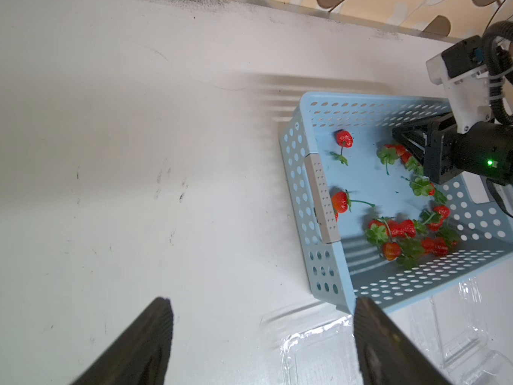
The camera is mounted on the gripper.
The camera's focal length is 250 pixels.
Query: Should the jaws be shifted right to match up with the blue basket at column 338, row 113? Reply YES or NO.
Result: YES
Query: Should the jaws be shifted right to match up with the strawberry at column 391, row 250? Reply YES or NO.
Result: YES
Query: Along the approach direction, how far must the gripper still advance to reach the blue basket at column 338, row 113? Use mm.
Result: 254 millimeters ahead.
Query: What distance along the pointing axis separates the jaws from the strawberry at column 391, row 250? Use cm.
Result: Approximately 18.8 centimeters.
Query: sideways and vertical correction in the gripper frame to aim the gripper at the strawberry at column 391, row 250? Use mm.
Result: It's 168 millimeters to the right and 155 millimeters down in the gripper's frame.
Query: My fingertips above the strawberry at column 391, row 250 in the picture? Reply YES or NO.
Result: NO.
